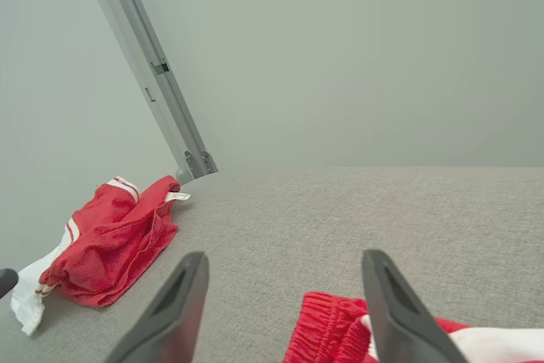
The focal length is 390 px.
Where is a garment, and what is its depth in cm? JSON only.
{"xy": [121, 230], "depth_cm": 41.3}
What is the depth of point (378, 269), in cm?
9.8
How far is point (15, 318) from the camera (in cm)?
43.5
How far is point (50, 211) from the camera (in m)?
0.795
